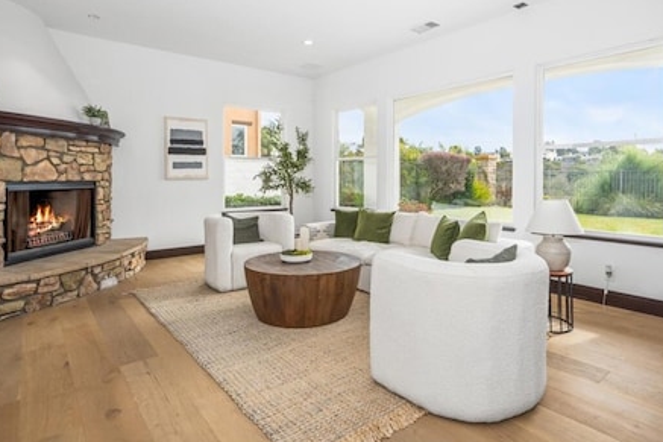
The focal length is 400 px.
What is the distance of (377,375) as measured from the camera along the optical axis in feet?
7.64

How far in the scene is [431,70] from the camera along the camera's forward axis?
516cm

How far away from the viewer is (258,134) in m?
7.25

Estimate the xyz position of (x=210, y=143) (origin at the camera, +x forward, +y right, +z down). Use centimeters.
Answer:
(634, -187, -123)

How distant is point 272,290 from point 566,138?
3275 mm

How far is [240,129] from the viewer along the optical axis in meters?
7.64

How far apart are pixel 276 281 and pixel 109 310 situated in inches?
65.8

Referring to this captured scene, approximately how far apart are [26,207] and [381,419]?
416 centimetres

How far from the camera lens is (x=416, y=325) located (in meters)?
2.03

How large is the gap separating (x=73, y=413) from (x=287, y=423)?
108 cm

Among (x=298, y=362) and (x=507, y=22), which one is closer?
(x=298, y=362)

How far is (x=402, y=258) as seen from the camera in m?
2.11

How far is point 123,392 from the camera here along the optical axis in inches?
93.5

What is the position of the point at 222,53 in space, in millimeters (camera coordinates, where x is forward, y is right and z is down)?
(5899, -1609, -2494)

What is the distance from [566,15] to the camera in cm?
372

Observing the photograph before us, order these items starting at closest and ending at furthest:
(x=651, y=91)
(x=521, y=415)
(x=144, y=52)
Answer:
(x=521, y=415), (x=651, y=91), (x=144, y=52)

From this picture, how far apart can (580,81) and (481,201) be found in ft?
5.58

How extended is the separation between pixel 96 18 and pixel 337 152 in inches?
152

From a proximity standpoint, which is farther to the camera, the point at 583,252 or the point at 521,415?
the point at 583,252

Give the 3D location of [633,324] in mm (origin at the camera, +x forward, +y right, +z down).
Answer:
(3226, 2451, 826)

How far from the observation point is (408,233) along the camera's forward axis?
4.51 meters

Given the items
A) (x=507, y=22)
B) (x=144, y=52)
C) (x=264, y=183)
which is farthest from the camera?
(x=264, y=183)
